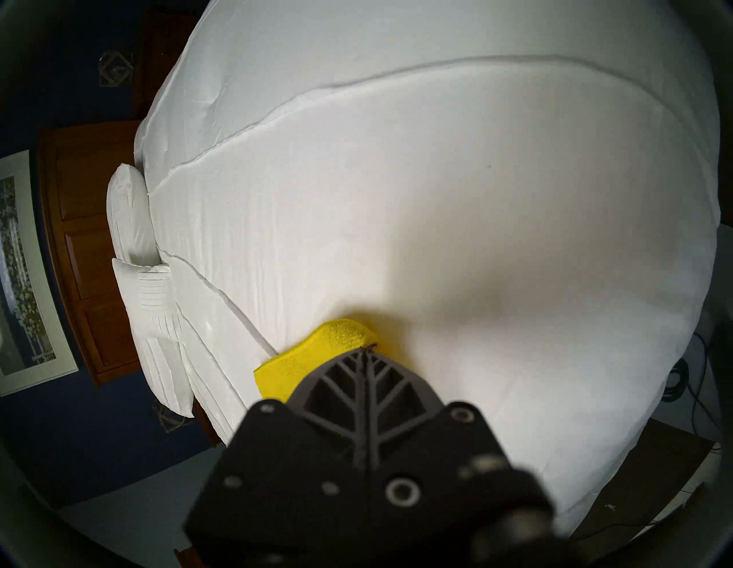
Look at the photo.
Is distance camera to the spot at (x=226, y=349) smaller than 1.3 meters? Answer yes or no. yes
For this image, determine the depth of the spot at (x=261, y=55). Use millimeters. 206 millimeters
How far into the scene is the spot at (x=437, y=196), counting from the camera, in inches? 4.4 inches
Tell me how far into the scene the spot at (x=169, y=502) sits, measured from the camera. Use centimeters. 178.2 centimeters
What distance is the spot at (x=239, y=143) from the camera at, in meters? 0.257 meters
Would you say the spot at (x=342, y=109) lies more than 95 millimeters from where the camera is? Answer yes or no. yes
